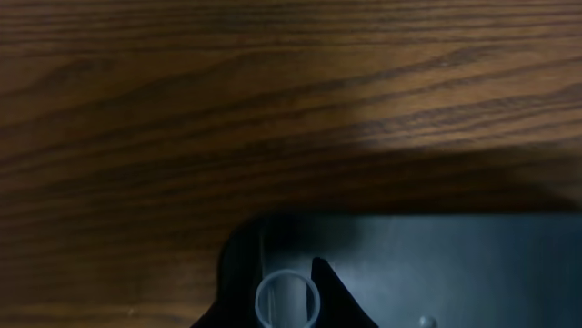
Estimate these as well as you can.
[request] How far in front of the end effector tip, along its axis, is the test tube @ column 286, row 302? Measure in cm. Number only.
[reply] 2.2
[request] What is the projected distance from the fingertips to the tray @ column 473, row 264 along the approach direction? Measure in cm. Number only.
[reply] 3.6
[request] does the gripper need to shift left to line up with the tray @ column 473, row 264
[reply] nope
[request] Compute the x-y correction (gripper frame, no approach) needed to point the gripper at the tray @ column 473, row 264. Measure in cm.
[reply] 8.9 to the right / 3.0 down
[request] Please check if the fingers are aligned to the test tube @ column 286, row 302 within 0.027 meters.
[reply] nope
